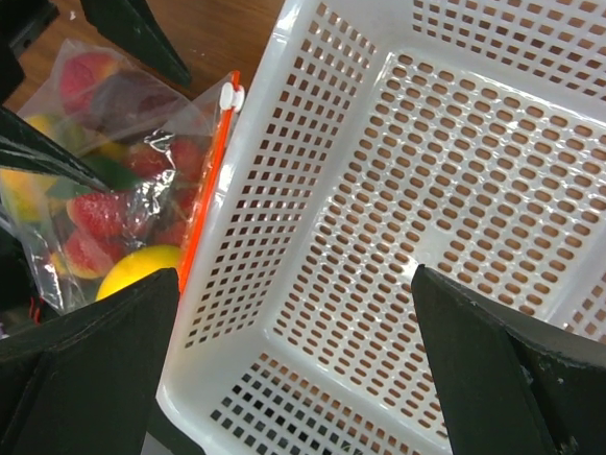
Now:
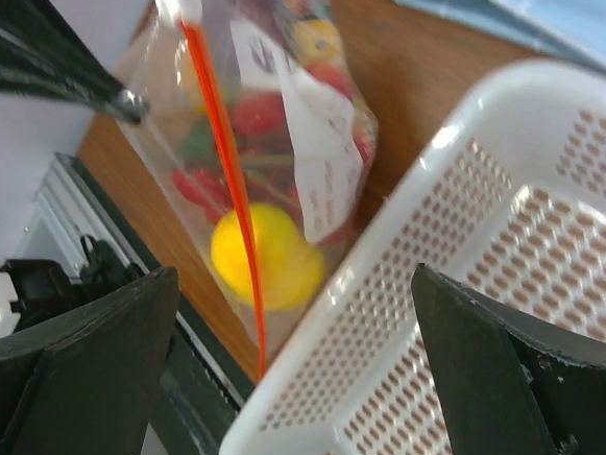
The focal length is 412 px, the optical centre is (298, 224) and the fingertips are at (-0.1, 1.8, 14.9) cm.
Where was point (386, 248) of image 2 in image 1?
[262, 138]
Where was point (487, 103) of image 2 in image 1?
out of view
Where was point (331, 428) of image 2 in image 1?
[260, 330]
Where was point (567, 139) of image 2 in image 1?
out of view
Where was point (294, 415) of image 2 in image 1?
[218, 326]
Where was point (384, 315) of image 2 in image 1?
[283, 208]
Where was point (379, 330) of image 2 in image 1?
[282, 225]
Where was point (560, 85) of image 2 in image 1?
out of view
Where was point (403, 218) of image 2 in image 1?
[272, 103]
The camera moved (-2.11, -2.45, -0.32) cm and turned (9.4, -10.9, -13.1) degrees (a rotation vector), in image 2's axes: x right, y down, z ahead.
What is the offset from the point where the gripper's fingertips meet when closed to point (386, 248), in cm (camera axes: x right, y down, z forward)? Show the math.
In image 1: (262, 138)
Lens distortion: small
With the camera's turn undone = (262, 138) rotated by (-9.4, 10.9, 13.1) degrees = (353, 209)
Shift in y = 209 − 248 = -39 px
Pixels from centre = 209 − 224 = -15 px
Depth = (focal length × move down − pixels from centre × move ahead) / shift = (412 × (-2.45) − (-15) × (-0.32)) / (-39) = (-1009.4 − 4.8) / (-39) = -1014.2 / (-39) = 26.0 cm
Right of the camera = (x − centre x) × depth / focal length = (386 − 298) × 26.0 / 412 = 5.6 cm
Down from the camera = (y − centre y) × depth / focal length = (248 − 224) × 26.0 / 412 = 1.5 cm
Offset = (right, down, depth) − fingertips = (5.6, 1.5, 26.0) − (-0.1, 1.8, 14.9) = (5.7, -0.3, 11.1) cm
Between the fingers? no
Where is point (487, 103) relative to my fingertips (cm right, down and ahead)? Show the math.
In image 1: out of view, so can't triangulate
Depth ≈ 22.2 cm
Right of the camera = (x − centre x) × depth / focal length = (487 − 298) × 22.2 / 412 = 10.2 cm
Down from the camera = (y − centre y) × depth / focal length = (103 − 224) × 22.2 / 412 = -6.5 cm
Offset = (right, down, depth) − fingertips = (10.2, -6.5, 22.2) − (-0.1, 1.8, 14.9) = (10.3, -8.3, 7.3) cm
Between the fingers? no
